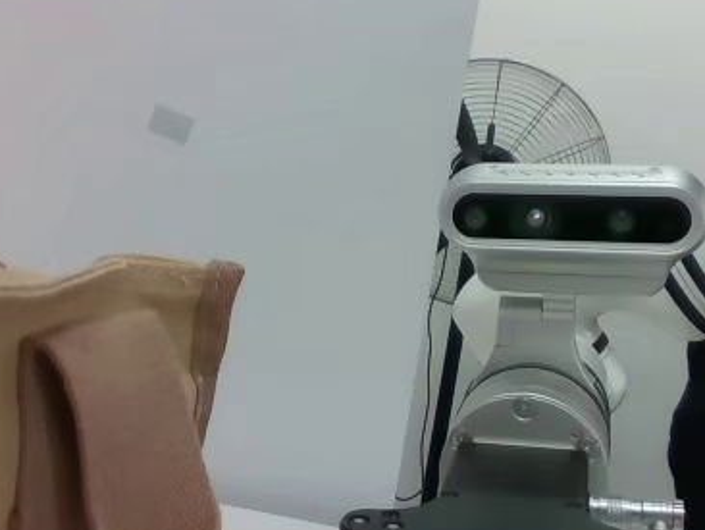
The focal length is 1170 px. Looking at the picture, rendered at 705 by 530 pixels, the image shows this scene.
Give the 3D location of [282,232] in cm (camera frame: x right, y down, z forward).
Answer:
(-5.1, -2.4, 85.5)

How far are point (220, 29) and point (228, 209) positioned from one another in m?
0.13

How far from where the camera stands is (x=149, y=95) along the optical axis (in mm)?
853

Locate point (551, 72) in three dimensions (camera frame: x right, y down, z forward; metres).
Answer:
(0.471, -0.456, 2.803)

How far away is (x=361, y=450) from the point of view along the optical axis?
860 millimetres

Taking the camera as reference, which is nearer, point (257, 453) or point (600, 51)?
point (257, 453)

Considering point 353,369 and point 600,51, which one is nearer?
point 353,369

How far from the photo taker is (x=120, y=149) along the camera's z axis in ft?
2.82

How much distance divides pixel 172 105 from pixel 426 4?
19.6cm

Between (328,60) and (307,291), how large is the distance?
16.7 centimetres

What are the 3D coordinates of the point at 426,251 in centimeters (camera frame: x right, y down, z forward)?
(5.3, -1.0, 84.6)

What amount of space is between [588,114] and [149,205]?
2101 mm

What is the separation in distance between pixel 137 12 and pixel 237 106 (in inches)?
3.85

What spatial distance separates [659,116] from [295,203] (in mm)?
2128

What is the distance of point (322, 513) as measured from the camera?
867 mm

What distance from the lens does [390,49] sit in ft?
2.74

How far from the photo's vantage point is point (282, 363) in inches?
33.97

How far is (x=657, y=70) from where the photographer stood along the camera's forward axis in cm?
279.8

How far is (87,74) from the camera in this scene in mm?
853

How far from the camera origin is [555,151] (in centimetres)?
283.2
